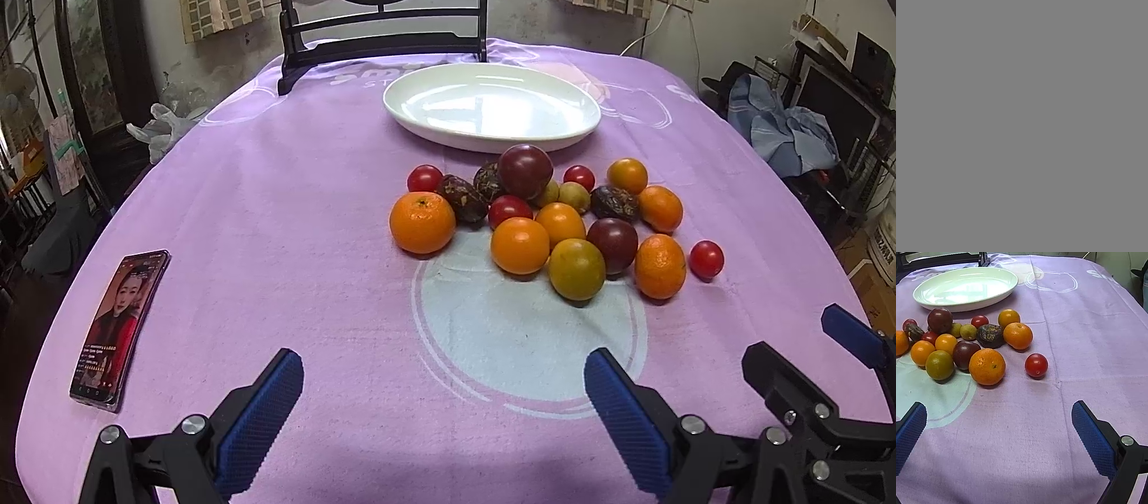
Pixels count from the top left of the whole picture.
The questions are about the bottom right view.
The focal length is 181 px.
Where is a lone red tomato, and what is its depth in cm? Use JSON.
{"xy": [1036, 365], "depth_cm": 21.9}
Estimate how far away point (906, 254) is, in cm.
56.8
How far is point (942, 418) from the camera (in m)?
0.191
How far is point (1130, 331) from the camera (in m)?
0.290
